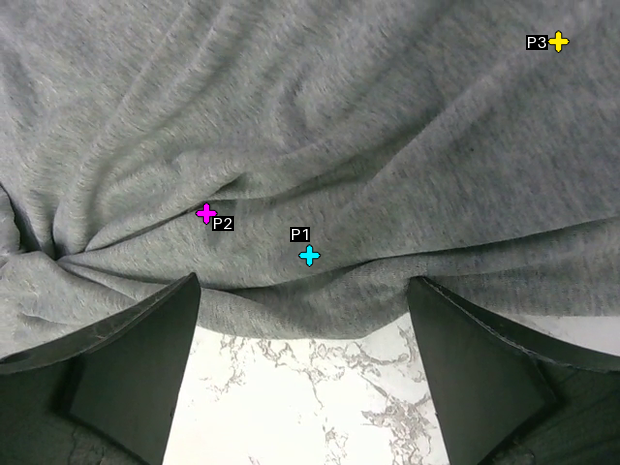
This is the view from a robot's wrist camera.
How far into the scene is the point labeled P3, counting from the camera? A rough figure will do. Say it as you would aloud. One hundred nine millimetres.
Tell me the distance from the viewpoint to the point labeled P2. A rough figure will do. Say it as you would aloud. One hundred seventy-one millimetres.
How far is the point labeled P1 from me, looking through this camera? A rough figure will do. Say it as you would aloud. One hundred fifty-four millimetres.
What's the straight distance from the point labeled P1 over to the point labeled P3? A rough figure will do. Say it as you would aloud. One hundred seven millimetres.
